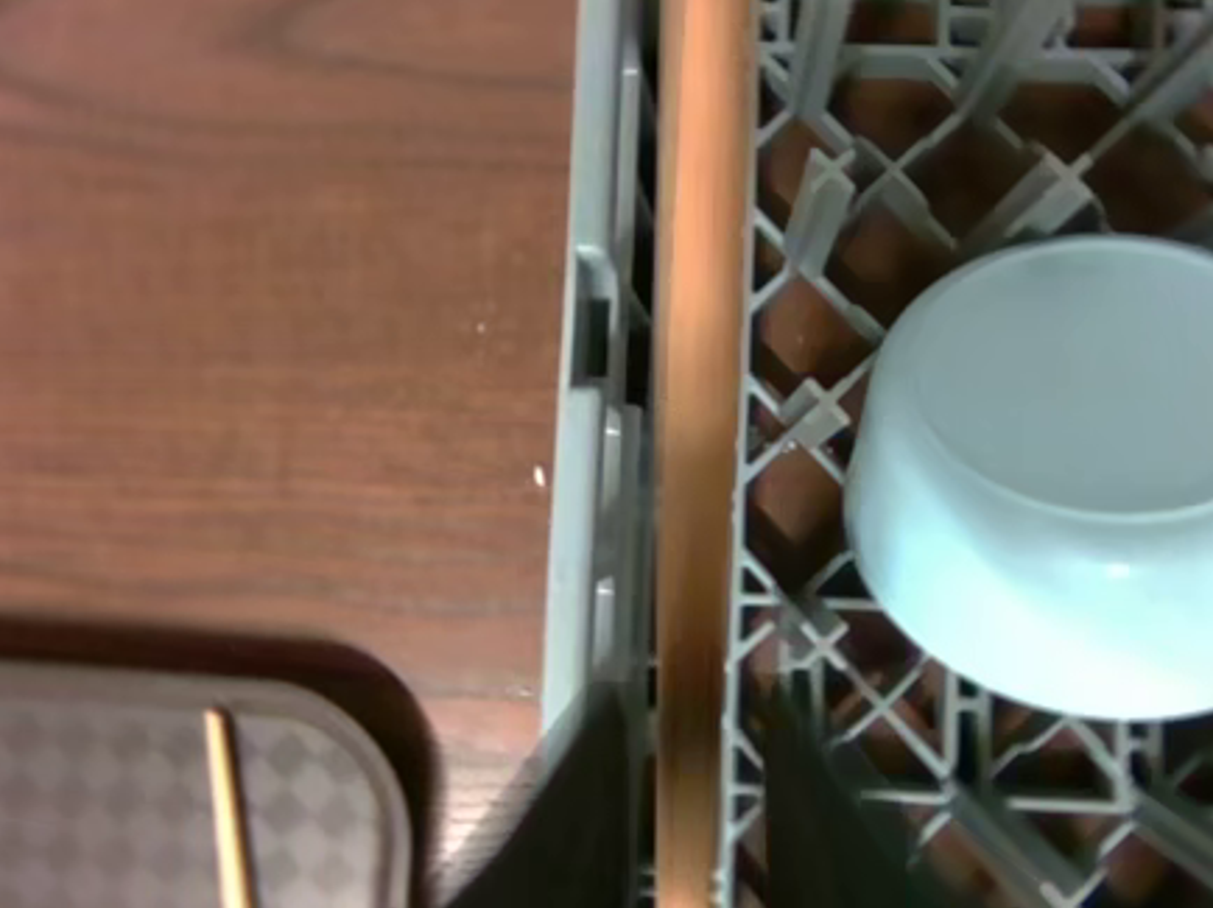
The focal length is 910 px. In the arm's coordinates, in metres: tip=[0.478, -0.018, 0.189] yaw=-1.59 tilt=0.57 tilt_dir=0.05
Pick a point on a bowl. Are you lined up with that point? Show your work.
Bowl: pixel (1108, 487)
Where the gripper would land: (701, 618)
Error right in the image ≈ 0.080 m
Error up in the image ≈ 0.035 m
Image right, in the arm's axes = (cos(yaw), sin(yaw)) = (cos(-1.59), sin(-1.59)) = (-0.019, -1.000)
Image up, in the arm's axes = (-sin(yaw), cos(yaw)) = (1.000, -0.019)
Move = error right × image right + error up × image up = 0.080 × (-0.019, -1.000) + 0.035 × (1.000, -0.019) = (0.033, -0.081) m
New position = tip + move = (0.478, -0.018) + (0.033, -0.081) = (0.511, -0.099) m
Length of the move = √(0.033² + (-0.081)²) = 0.087 m
Lined up (within 0.02 m)? 0.087 ≥ 0.02, so no
